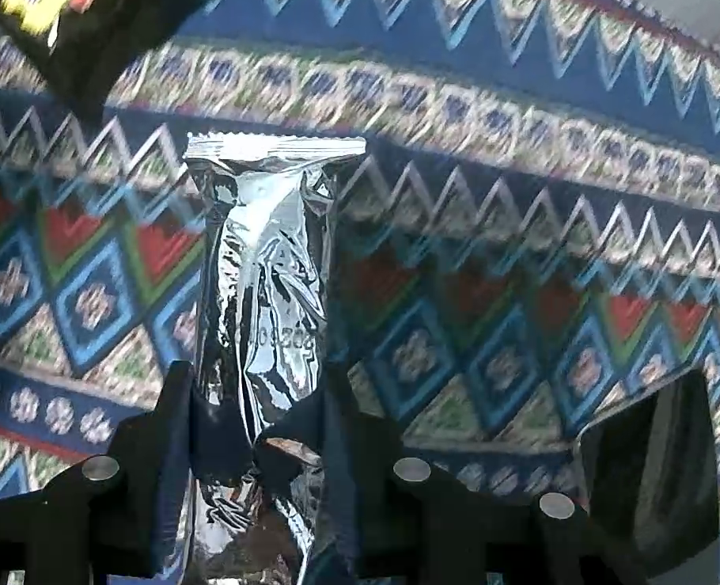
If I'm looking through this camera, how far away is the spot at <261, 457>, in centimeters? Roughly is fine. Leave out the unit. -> 10
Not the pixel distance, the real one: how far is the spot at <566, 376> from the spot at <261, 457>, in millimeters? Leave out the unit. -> 127
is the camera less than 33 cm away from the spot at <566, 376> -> Yes
